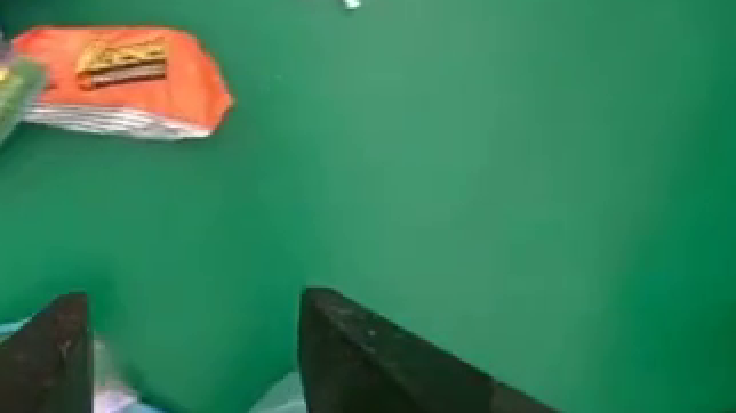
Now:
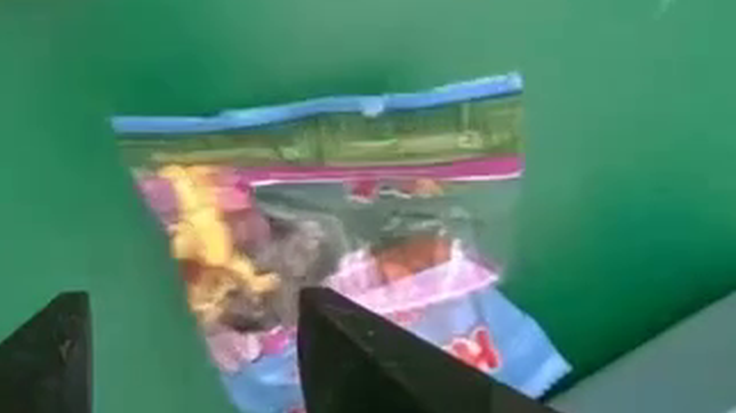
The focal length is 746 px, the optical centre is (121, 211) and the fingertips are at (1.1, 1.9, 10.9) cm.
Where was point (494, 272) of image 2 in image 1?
[135, 392]
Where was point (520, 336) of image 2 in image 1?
out of view
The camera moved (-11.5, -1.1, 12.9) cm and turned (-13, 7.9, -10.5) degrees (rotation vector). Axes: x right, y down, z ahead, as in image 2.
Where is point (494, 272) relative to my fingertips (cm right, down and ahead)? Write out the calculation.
In image 1: (135, 392)
Lens distortion: small
Without the rotation = (135, 392) rotated by (13, -7.9, 10.5) degrees = (16, 211)
Parallax in x = 16 − 494 = -478 px
Pixels from centre = 16 − 121 = -105 px
Depth = (focal length × move right − pixels from centre × move ahead) ÷ parallax = (746 × (-11.5) − (-105) × 12.9) ÷ (-478) = (-8579 − (-1354.5)) ÷ (-478) = -7224.5 ÷ (-478) = 15.1 cm
Right of the camera = (x − centre x) × depth ÷ focal length = (494 − 121) × 15.1 ÷ 746 = 7.5 cm
Down from the camera = (y − centre y) × depth ÷ focal length = (272 − 211) × 15.1 ÷ 746 = 1.2 cm
From the fingertips = (right, down, depth) − fingertips = (7.5, 1.2, 15.1) − (1.1, 1.9, 10.9) = (6.4, -0.7, 4.2) cm
Between the fingers? no
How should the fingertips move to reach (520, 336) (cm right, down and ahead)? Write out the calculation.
In image 1: out of view, so can't triangulate
Depth ≈ 15.1 cm
Right of the camera = (x − centre x) × depth ÷ focal length = (520 − 121) × 15.1 ÷ 746 = 8.1 cm
Down from the camera = (y − centre y) × depth ÷ focal length = (336 − 211) × 15.1 ÷ 746 = 2.5 cm
From the fingertips = (right, down, depth) − fingertips = (8.1, 2.5, 15.1) − (1.1, 1.9, 10.9) = (7.0, 0.6, 4.2) cm
Between the fingers? no
